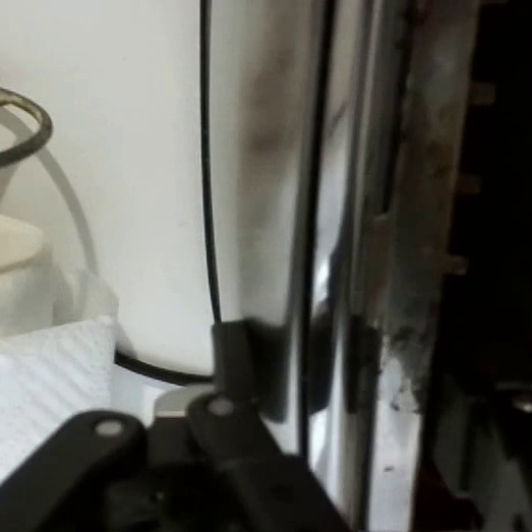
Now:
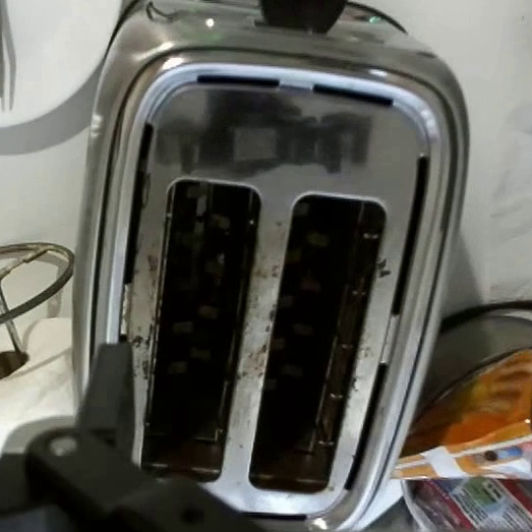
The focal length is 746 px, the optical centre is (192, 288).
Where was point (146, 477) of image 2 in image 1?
on the gripper
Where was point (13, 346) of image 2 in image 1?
out of view
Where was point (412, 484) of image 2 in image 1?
out of view
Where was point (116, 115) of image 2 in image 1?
out of view
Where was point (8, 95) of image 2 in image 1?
out of view
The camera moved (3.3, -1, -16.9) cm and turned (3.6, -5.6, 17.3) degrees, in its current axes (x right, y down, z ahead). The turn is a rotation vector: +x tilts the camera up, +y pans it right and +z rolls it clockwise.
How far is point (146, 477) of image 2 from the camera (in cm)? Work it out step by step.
In image 1: it moves with the camera, so can't triangulate
Depth by eye ≈ 10.3 cm
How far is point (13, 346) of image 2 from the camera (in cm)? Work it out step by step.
In image 1: out of view, so can't triangulate
Depth by eye ≈ 45.8 cm
